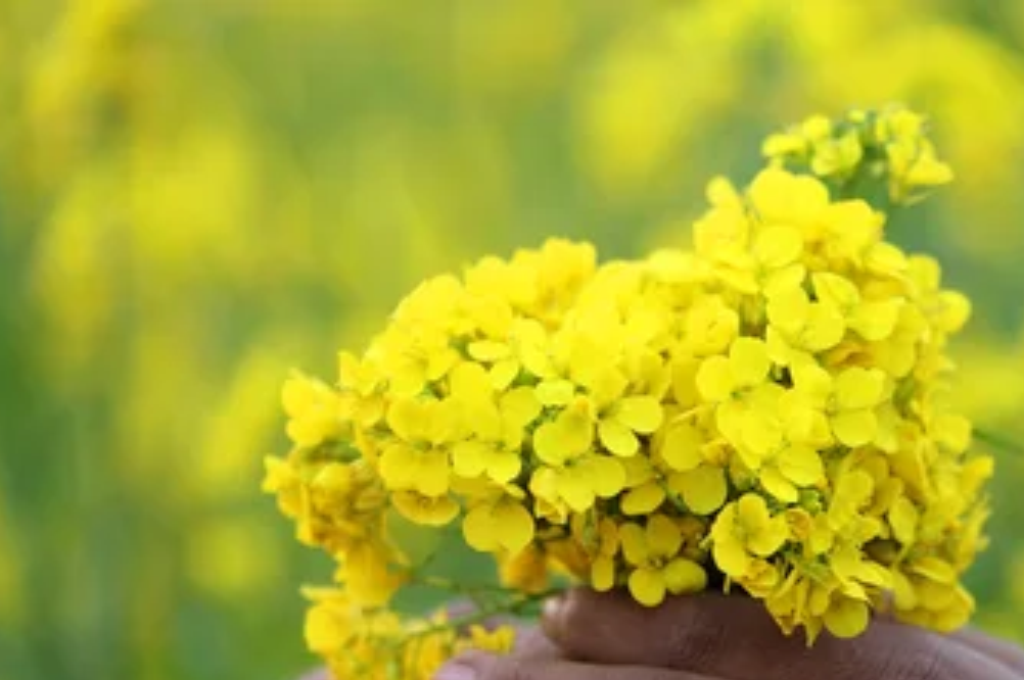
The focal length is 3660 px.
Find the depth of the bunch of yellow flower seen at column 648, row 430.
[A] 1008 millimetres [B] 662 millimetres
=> [B] 662 millimetres
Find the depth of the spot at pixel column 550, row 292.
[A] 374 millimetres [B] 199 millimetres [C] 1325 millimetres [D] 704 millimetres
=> [D] 704 millimetres
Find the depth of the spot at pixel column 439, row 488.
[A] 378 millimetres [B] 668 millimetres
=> [B] 668 millimetres
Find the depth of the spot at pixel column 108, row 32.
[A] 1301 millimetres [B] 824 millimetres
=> [A] 1301 millimetres
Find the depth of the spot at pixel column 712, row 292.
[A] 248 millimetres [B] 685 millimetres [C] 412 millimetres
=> [B] 685 millimetres
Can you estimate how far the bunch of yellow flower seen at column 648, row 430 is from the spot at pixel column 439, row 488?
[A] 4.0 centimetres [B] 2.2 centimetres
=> [A] 4.0 centimetres
